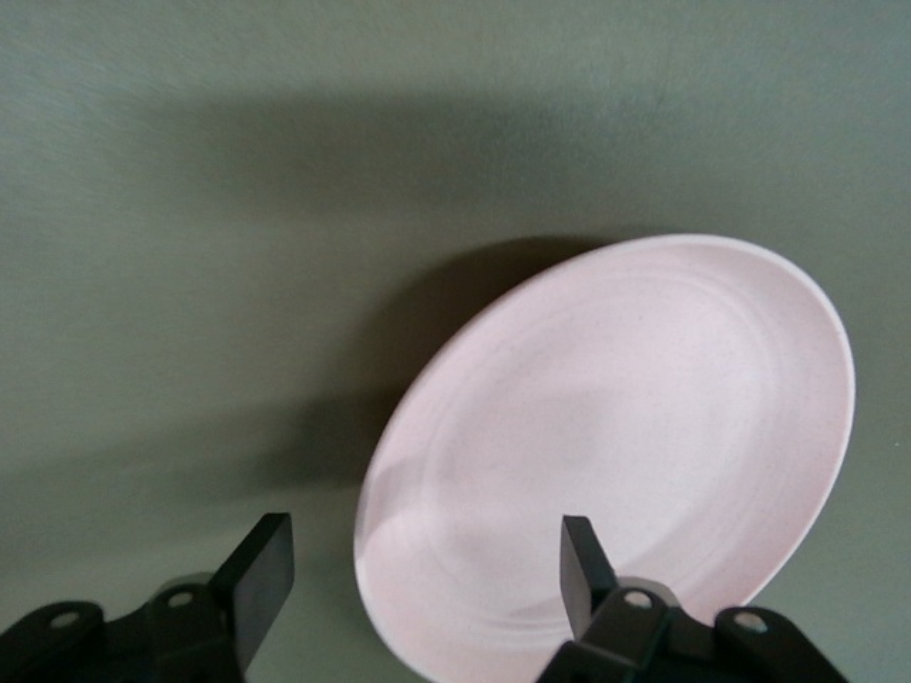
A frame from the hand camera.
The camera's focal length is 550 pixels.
1. I want to know the distance between the gripper fingertips and the pink plate located at [656, 390]. Round it.
The Euclidean distance from the gripper fingertips to the pink plate located at [656, 390] is 11 cm.
